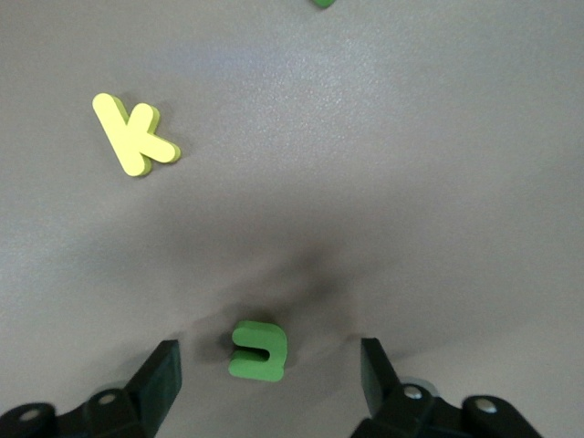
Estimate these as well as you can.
Tell me the distance from the viewpoint to the small green letter near 258,350. (Unit: centimetres) 15.7 centimetres
the depth at the surface at 568,74 in centimetres? 14.0 centimetres
For this image, determine the depth of the surface at 562,109. (Unit: centimetres) 14.2 centimetres
Guess how far the surface at 366,161 is from the lens. (Unit: centimetres) 14.5 centimetres
Depth of the surface at 554,218 from the viewer in centimetres? 14.9 centimetres
